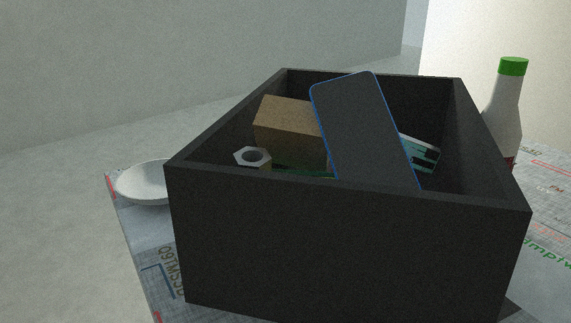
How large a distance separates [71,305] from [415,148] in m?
1.393

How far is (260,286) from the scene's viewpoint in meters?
0.383

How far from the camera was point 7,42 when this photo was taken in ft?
7.550

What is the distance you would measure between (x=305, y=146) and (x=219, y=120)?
4.11 inches

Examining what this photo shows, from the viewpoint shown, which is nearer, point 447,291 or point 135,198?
point 447,291

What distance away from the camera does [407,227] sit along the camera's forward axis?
0.310 m

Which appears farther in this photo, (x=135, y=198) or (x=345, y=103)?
(x=135, y=198)

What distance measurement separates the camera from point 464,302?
0.327 metres

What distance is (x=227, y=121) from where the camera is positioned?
44.9 cm

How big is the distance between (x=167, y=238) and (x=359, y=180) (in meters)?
0.286

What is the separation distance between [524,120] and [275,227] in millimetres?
722

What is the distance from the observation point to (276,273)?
36.9 centimetres

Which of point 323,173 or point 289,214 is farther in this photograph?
point 323,173

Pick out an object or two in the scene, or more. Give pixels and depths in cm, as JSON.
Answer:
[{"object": "phone", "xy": [361, 132], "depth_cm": 40.6}, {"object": "box", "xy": [290, 133], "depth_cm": 42.9}, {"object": "nut", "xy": [252, 157], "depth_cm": 44.6}]

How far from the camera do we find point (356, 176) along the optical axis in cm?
38.9

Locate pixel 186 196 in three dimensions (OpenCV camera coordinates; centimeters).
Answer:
(-9.2, 3.2, 35.7)

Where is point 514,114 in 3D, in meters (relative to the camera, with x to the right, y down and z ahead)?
(0.280, -0.057, 0.470)

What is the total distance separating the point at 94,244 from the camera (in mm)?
1651
